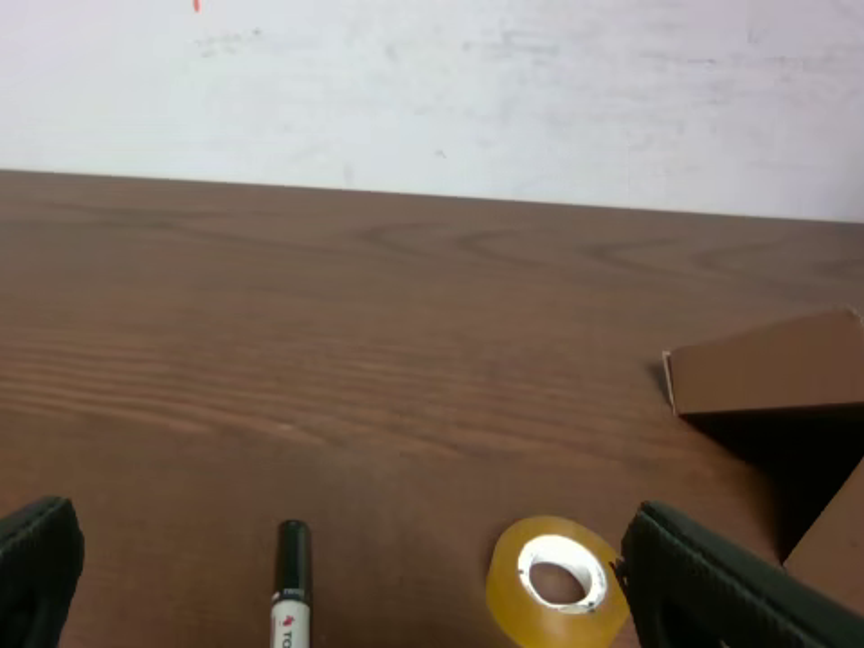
Query: The box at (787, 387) vs the tape roll, closer to tool tip? Answer in JSON.
Result: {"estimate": "tape roll"}
Query: Along the approach axis only, how far from the fingertips to the black-capped marker, in cm? Answer in JSON.
Result: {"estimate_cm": 10.4}
Query: What's the left-right separation from the fingertips to the black-capped marker, in cm? Answer in JSON. Count right as positive.
Result: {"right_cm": -2.2}
Query: How far do you have to raise or lower the gripper, in its own frame, to point straight at the black-capped marker, in cm? Answer in JSON. Use signs: + is down.
Result: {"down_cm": 12.5}
